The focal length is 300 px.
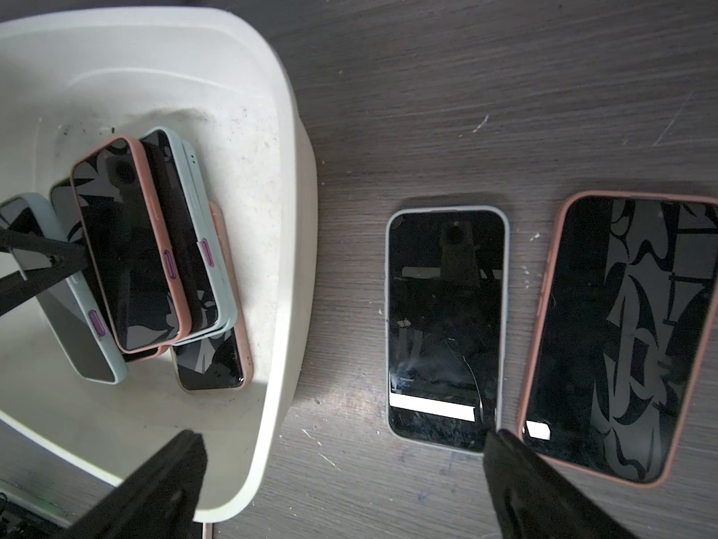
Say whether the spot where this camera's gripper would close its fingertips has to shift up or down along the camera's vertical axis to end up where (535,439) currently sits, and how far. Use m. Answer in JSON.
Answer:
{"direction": "down", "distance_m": 0.048}

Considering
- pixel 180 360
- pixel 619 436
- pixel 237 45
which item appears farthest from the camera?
pixel 180 360

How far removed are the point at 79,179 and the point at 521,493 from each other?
1.066 feet

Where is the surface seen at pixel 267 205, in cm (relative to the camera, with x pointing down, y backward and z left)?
(-4.7, -23.8, 7.3)

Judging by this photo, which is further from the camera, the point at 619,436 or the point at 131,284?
the point at 131,284

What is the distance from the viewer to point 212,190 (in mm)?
253

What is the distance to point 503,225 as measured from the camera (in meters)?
0.18

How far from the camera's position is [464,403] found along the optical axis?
0.20m

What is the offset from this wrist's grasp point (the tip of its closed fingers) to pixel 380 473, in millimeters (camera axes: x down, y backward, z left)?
(94, -134, -17)

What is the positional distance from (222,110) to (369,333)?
7.91 inches

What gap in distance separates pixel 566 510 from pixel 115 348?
302 mm

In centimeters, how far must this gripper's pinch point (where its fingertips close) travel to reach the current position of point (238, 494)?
12.5

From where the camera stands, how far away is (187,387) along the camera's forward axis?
0.884 feet

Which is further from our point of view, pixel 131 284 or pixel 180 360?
pixel 180 360

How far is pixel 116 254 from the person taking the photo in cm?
23.0

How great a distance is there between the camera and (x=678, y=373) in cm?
16.4

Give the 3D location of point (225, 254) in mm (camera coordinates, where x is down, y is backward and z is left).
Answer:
(-12, -246, 109)

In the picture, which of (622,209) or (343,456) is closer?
(622,209)

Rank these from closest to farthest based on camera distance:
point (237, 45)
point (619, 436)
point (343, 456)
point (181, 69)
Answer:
point (237, 45)
point (619, 436)
point (181, 69)
point (343, 456)

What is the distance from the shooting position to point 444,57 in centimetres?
18.9

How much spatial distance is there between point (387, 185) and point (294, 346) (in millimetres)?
116

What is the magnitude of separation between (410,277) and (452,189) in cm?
5.9

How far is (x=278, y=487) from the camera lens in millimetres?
265

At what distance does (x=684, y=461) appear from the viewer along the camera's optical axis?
0.17m

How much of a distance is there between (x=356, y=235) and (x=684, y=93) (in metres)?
0.19

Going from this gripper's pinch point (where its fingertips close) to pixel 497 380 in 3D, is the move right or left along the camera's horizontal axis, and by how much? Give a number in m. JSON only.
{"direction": "right", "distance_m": 0.088}

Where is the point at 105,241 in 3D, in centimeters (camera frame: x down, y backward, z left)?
(-2.0, -23.2, 19.8)
